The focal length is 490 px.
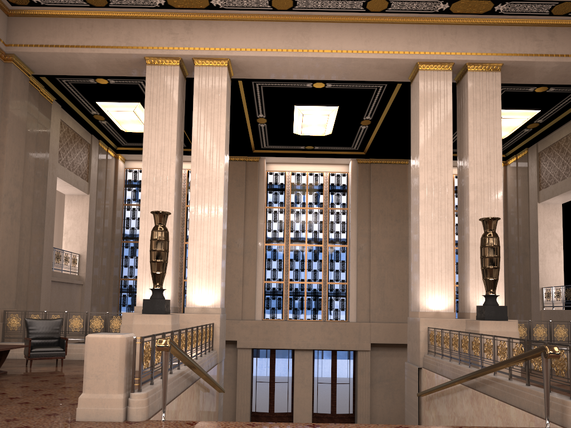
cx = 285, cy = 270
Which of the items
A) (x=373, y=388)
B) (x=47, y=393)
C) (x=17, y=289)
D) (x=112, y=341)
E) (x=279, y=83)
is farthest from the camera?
(x=373, y=388)

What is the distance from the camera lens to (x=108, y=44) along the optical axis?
10269 millimetres

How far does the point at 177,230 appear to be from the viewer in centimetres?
1049

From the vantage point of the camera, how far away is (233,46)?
33.7 ft

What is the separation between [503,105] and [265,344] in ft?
32.4

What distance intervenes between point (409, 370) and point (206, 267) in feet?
15.5

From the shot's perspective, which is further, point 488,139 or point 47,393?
point 488,139

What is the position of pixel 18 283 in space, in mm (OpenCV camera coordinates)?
(-6000, 292, 11025)

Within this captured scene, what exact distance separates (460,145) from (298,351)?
8.58 metres

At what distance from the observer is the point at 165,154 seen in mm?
10260

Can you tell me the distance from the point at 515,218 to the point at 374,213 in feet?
15.1

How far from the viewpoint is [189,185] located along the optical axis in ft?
58.0

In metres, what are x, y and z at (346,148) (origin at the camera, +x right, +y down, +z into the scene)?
(2.03, -4.09, 16.49)

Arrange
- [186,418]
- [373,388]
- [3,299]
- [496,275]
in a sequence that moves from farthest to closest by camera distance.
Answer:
[373,388] → [3,299] → [496,275] → [186,418]

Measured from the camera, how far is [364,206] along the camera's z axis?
17.0 metres

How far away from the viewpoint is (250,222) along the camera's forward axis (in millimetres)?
16952

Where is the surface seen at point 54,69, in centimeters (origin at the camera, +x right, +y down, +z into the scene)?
(-518, -450, 1103)

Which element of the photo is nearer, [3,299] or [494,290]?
[494,290]

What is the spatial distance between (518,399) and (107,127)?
13.7 meters

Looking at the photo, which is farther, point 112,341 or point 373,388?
point 373,388

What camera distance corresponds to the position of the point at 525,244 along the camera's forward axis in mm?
15692

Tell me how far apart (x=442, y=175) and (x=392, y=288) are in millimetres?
7023

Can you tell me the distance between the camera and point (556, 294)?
1410 centimetres
